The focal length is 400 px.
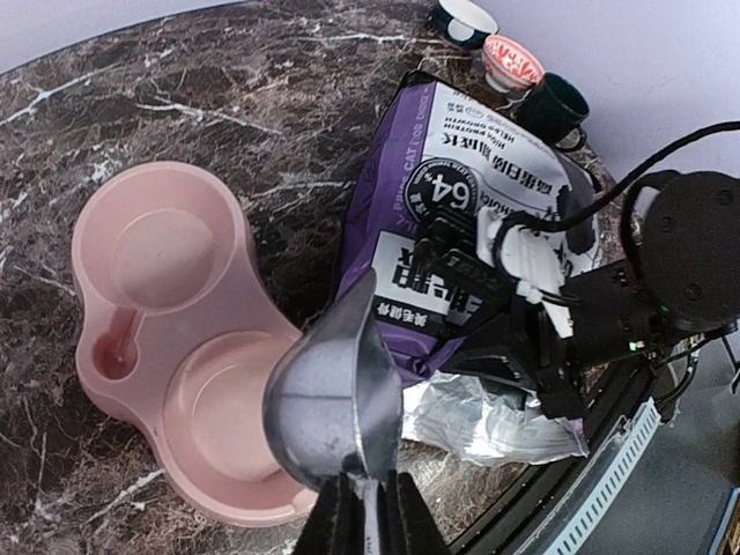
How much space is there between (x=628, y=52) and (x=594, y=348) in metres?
0.64

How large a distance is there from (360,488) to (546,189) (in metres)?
0.30

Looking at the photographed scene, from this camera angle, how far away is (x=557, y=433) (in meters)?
0.25

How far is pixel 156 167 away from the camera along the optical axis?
11.31 inches

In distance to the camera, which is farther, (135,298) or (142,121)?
(142,121)

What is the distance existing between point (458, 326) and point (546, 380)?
0.08 m

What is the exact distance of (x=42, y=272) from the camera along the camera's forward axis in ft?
0.88

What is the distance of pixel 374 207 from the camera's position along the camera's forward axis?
0.29 meters

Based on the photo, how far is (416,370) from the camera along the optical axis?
9.94 inches

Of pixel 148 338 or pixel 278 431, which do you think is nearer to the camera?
pixel 278 431

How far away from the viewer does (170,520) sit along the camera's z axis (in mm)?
234

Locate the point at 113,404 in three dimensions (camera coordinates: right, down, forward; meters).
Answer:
(-0.161, 0.082, 0.217)

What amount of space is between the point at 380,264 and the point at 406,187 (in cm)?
6.1

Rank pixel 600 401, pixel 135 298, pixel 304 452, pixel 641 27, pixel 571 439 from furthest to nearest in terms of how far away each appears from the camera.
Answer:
pixel 641 27 → pixel 600 401 → pixel 135 298 → pixel 571 439 → pixel 304 452

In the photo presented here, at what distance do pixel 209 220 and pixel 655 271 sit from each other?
310 mm

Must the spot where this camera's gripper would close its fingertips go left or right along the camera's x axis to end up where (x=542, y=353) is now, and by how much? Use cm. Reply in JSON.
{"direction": "right", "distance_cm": 9.5}

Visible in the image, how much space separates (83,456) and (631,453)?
570 mm

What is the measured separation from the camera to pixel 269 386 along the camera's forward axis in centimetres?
11.6

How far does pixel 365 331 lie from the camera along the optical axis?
0.12 meters

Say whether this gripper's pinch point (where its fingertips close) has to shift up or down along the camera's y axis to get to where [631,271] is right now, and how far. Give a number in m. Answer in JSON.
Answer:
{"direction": "up", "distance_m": 0.058}

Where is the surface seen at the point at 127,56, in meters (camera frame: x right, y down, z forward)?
(-0.288, -0.276, 0.380)

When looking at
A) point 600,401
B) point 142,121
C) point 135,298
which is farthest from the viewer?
point 600,401

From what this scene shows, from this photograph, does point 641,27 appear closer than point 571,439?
No

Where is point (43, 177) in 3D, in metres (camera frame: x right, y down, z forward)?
(-0.313, -0.100, 0.296)

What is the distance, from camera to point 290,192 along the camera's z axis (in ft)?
1.22

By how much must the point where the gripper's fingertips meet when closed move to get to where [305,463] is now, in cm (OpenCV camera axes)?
(-1.7, -0.3, 0.9)

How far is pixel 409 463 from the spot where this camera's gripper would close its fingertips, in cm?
24.0
